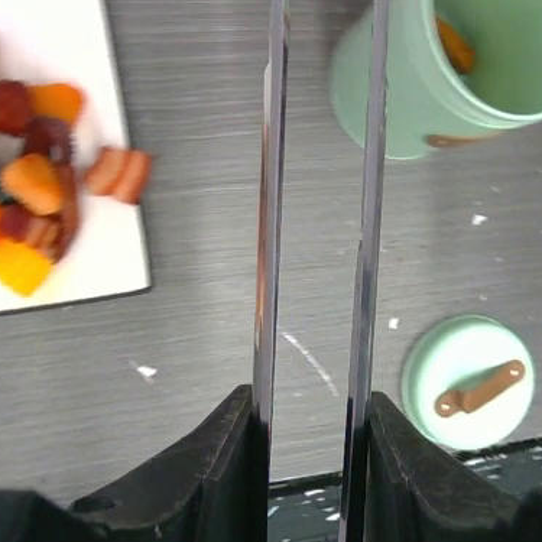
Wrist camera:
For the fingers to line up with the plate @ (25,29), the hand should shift 17.4 centimeters left.
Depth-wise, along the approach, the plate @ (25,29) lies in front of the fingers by 27.7 centimeters.
